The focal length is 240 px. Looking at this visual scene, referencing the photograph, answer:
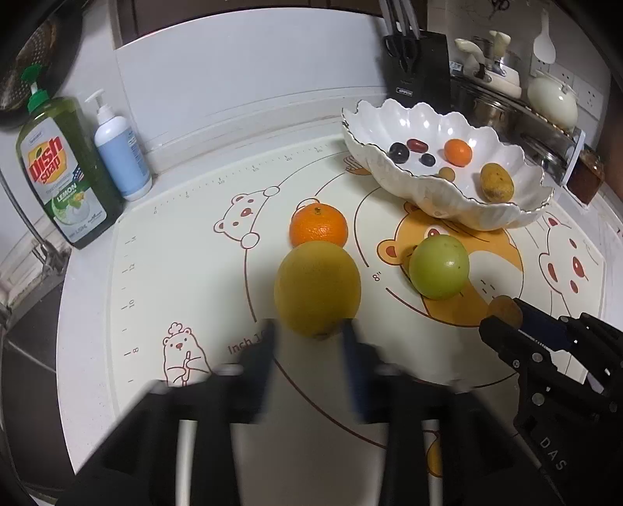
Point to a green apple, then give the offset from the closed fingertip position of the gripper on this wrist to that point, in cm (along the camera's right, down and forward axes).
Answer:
[439,267], offset (8.9, -3.3, 1.5)

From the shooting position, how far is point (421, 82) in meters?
0.333

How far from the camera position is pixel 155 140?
11.77 inches

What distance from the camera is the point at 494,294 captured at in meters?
0.166

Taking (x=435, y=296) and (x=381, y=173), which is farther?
(x=381, y=173)

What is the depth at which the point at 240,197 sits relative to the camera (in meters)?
0.262

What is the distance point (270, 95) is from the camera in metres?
0.349

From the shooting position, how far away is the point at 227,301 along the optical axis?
0.179m

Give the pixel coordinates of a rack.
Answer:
(506, 101)

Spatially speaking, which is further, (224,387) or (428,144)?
(428,144)

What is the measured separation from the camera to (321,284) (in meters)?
0.125

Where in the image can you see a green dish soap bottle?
[64, 175]

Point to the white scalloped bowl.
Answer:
(409, 187)

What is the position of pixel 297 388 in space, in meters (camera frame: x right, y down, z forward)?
(-0.007, 0.078, 0.137)

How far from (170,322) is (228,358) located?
62mm

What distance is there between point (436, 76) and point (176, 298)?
0.582 meters

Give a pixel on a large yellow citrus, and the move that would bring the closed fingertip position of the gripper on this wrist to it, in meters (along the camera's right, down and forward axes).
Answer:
[317, 287], offset (0.005, -0.023, -0.006)

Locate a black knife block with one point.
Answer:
(419, 70)

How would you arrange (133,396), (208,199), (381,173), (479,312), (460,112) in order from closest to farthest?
(133,396)
(479,312)
(381,173)
(208,199)
(460,112)

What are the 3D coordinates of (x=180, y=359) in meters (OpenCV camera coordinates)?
(-0.095, 0.070, 0.149)

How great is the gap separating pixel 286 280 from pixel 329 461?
0.373ft

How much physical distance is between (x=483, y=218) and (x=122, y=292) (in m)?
0.343

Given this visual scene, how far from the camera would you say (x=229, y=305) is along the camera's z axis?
0.176 metres
